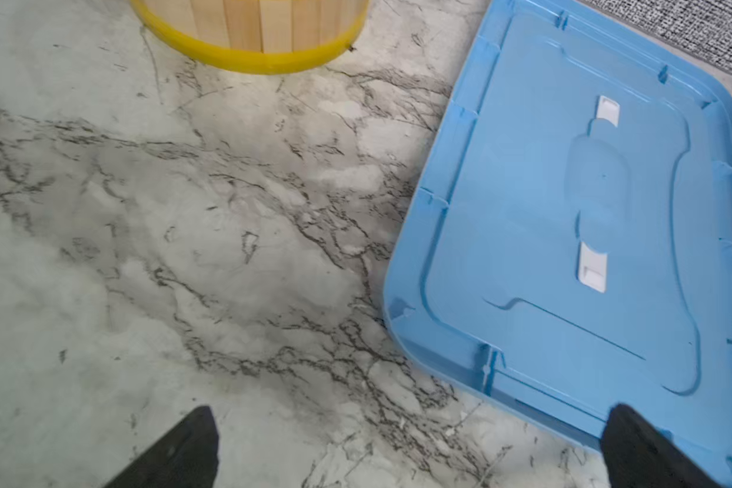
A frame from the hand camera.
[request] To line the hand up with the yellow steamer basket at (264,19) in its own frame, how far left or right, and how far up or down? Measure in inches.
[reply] left by 3.2 in, then up by 2.9 in
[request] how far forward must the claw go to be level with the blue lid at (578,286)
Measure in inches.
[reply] 5.2 in
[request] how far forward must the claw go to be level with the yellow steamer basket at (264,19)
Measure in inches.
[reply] 7.3 in
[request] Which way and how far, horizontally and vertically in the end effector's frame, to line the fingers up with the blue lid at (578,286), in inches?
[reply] right by 4.2 in, then down by 2.5 in
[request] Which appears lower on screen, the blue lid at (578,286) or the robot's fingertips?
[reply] the robot's fingertips
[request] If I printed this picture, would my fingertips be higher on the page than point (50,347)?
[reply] no
